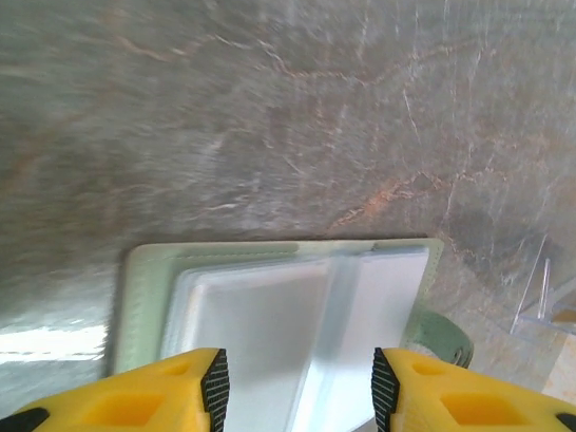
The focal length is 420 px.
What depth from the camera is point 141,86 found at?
0.096 meters

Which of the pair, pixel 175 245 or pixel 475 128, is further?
pixel 475 128

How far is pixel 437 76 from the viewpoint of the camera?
0.169 meters

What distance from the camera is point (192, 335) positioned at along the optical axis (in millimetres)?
127

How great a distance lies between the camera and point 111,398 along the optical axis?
7.0 cm

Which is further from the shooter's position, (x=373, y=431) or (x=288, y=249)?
(x=373, y=431)

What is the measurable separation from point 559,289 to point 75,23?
499 mm

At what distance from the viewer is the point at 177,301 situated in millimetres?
122

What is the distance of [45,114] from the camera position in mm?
86

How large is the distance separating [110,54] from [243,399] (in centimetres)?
11.8

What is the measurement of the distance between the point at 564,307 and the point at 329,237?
293 millimetres

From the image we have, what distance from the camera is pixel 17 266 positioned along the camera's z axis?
9.2 centimetres

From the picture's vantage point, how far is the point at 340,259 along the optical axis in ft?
0.532

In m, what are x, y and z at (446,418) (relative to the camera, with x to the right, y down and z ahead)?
(0.024, 0.031, 0.062)

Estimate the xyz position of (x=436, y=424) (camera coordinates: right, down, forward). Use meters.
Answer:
(0.022, 0.030, 0.060)

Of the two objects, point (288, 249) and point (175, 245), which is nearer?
point (175, 245)

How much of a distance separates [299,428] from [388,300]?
2.74 inches

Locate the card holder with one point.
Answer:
(281,311)
